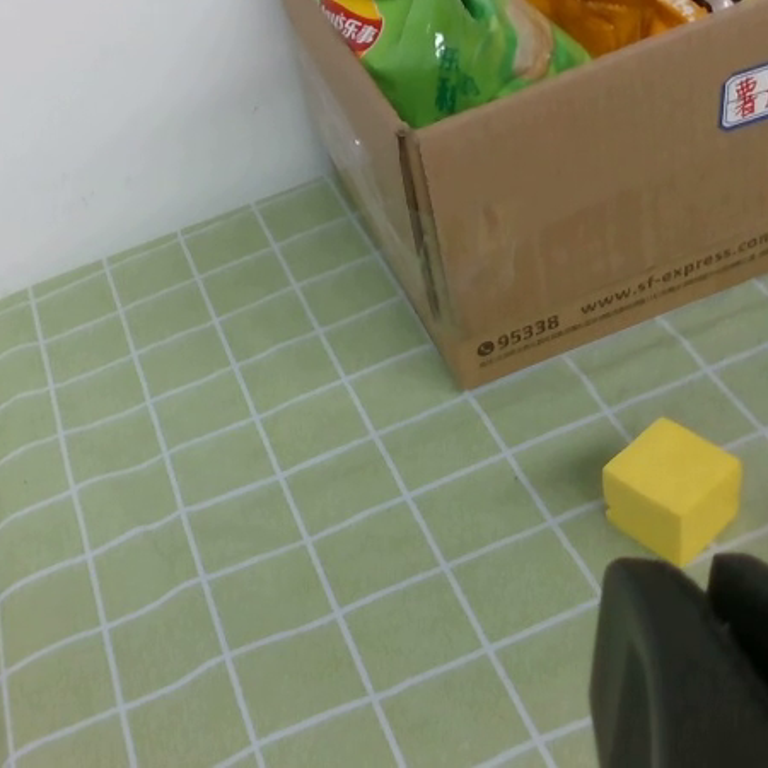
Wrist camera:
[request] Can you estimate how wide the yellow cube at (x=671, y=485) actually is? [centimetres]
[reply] approx. 5.1cm
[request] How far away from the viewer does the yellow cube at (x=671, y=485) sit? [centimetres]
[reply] approx. 39.3cm
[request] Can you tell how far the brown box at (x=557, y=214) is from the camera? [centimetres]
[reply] approx. 42.6cm
